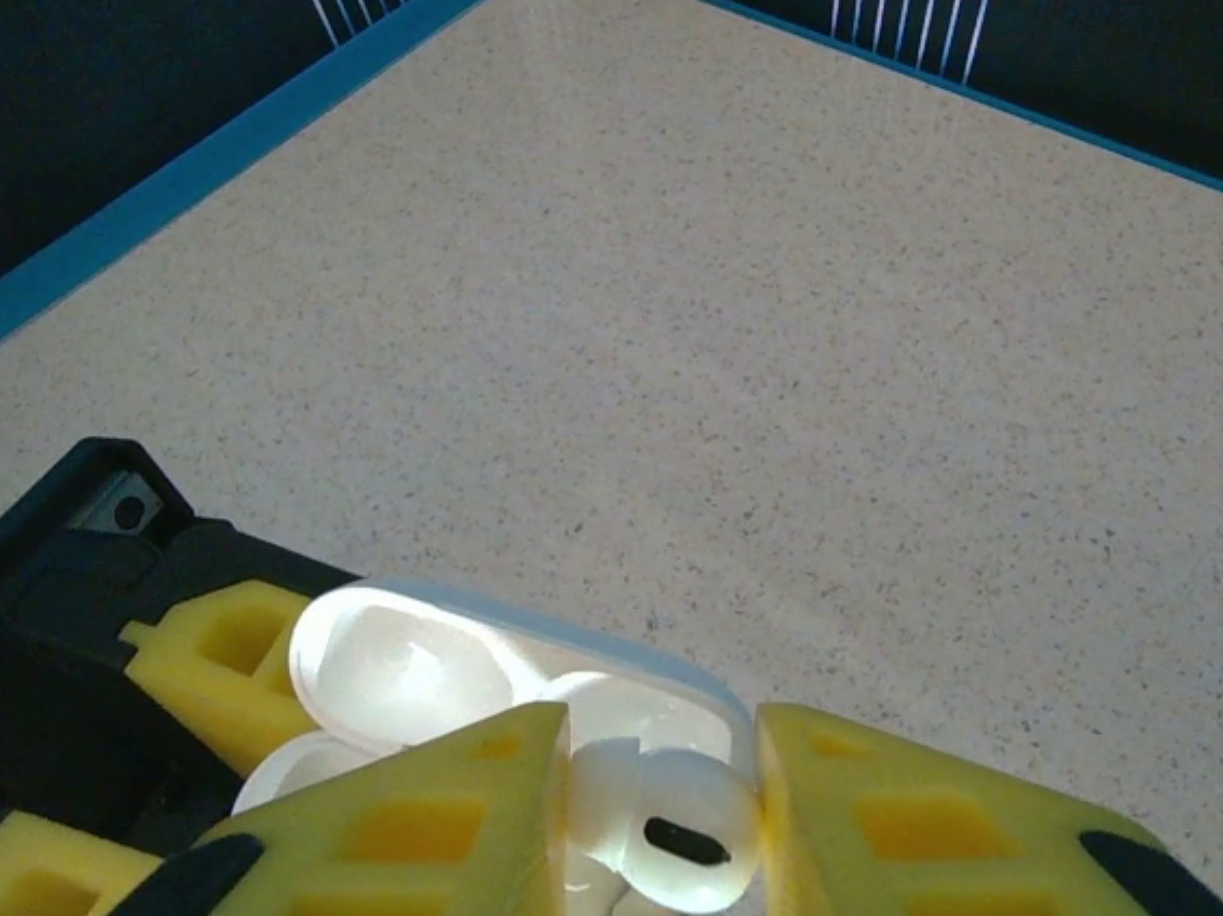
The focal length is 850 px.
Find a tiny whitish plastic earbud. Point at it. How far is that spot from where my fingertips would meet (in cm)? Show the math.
Where the fingertips would meet: at (664, 746), depth: about 9.3 cm
Tiny whitish plastic earbud: at (670, 817), depth: about 8.3 cm
Ahead = object depth - fingertip depth = 8.3 - 9.3 = -1.0 cm
Right of the fingertips: about 0.1 cm
Down from the fingertips: about 0.4 cm
Distance = sqrt(ahead^2 + right^2 + down^2) = sqrt((-1.0)^2 + 0.1^2 + 0.4^2) = 1.1 cm
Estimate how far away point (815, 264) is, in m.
0.510
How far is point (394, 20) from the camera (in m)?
0.717
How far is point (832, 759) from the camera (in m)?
0.075
